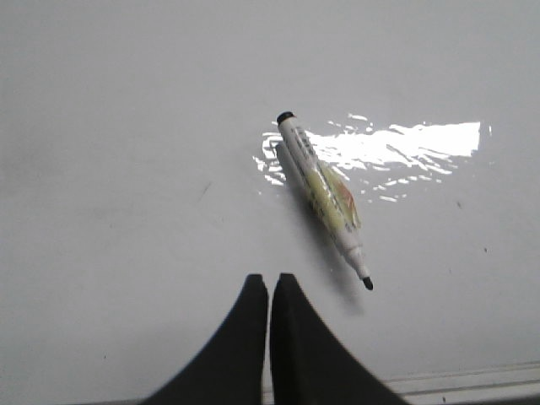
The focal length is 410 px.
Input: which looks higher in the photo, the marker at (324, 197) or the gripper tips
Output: the marker at (324, 197)
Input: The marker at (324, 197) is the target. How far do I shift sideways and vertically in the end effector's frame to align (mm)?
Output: right by 38 mm / down by 30 mm
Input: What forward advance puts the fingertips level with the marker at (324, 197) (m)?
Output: 0.153 m
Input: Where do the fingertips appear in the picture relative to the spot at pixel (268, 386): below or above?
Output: above
